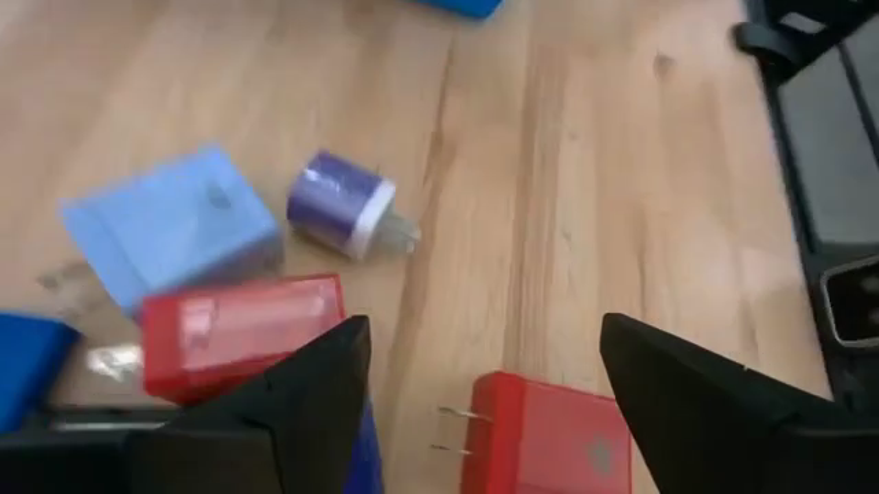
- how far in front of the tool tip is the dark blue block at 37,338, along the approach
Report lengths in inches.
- 0.8 in from the fingertips.
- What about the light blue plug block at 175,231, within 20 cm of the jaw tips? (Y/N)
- Y
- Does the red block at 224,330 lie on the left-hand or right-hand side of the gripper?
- Going by the photo, left.
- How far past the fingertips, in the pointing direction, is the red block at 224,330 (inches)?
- 0.4 in in the pointing direction.
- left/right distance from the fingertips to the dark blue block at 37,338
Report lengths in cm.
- Roughly 13.4 cm left.
